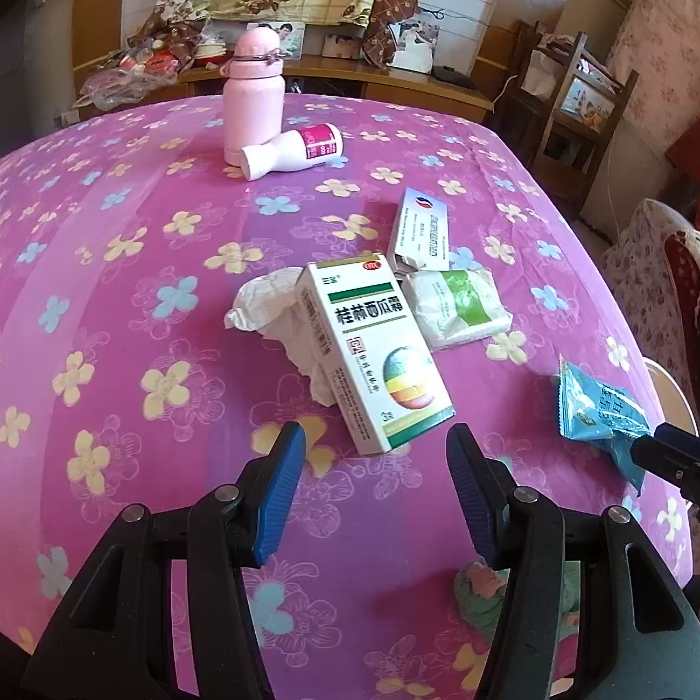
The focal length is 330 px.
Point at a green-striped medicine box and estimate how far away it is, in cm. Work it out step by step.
Pixel: (374, 349)
Edges: (331, 262), (410, 440)
Size in pixels = sqrt((410 - 331)^2 + (440 - 262)^2) = 195 px
Physical size ≈ 10.0 cm
Distance = focal length * physical size / size in pixels = 330 * 10.0 / 195 = 16.9 cm
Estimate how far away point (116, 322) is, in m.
0.19
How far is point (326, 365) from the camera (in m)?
0.17
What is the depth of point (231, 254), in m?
0.24
